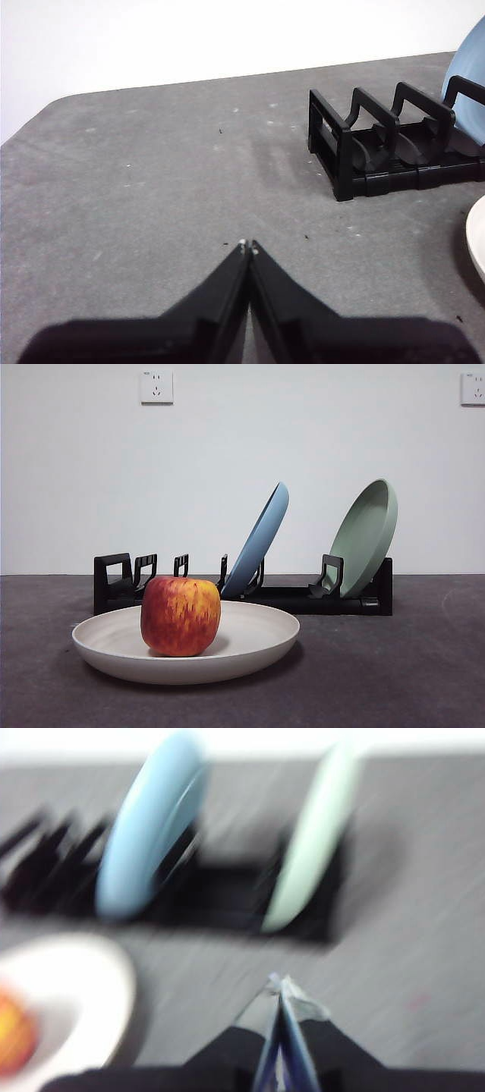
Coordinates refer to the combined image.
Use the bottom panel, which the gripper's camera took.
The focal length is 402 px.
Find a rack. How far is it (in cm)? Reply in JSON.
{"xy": [211, 895], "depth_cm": 47.1}
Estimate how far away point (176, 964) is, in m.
0.406
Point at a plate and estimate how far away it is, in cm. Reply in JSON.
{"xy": [77, 985], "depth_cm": 38.7}
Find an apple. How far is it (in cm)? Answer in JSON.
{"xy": [8, 1032], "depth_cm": 30.4}
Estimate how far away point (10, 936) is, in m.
0.467
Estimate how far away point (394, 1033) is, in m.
0.324
